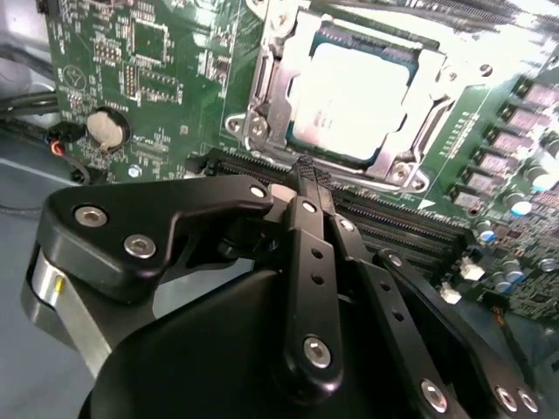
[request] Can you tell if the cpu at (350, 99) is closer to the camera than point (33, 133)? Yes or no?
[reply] Yes
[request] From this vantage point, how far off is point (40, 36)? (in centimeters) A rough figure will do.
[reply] Approx. 18 centimeters
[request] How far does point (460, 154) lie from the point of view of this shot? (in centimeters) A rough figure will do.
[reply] Approx. 16 centimeters
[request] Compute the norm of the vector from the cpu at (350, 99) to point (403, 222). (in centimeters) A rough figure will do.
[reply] Approx. 7 centimeters
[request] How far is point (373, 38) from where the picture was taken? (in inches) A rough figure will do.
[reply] Approx. 5 inches
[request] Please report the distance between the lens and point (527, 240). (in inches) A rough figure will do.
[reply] Approx. 7 inches
